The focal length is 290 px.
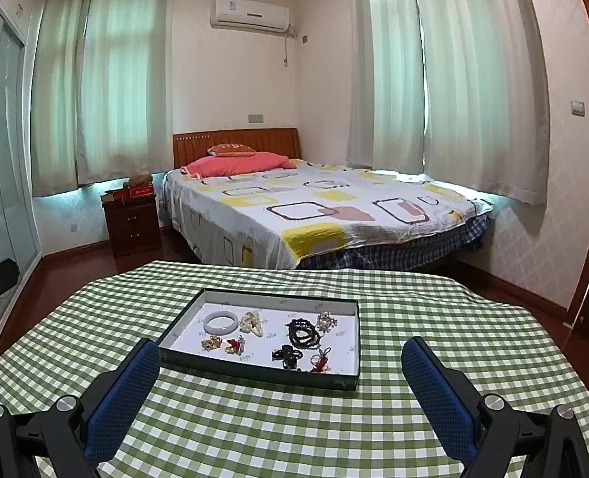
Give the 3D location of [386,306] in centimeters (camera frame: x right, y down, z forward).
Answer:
(19.8, 14.3, 60.0)

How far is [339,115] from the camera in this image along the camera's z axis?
2598 millimetres

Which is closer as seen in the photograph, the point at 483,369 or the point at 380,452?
the point at 380,452

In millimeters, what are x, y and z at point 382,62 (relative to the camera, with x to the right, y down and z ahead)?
(682, -1355, 1893)

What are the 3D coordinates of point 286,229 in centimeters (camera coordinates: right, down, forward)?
(-2.5, -3.0, 90.6)

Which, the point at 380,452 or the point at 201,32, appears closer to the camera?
the point at 380,452

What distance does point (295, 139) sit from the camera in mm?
3163

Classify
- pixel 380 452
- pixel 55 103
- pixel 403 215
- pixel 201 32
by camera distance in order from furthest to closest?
1. pixel 201 32
2. pixel 55 103
3. pixel 403 215
4. pixel 380 452

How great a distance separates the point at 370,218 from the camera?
3.640ft

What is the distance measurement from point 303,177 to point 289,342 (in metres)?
1.66

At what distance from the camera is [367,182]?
72.06 inches

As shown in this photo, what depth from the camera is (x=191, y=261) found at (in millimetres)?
2079

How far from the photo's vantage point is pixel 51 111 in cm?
170.0

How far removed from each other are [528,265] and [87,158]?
3.36 meters

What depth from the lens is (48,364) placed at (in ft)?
1.25

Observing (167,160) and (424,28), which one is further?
(167,160)

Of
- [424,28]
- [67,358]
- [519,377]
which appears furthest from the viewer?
[424,28]

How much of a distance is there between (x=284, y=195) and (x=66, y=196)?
211.3 centimetres

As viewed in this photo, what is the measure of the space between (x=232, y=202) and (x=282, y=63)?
95.89 inches

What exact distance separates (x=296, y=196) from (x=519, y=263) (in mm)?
1435

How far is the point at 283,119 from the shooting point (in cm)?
309.2

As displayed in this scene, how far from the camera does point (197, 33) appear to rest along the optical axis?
229.7 cm

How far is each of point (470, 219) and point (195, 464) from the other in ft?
5.45
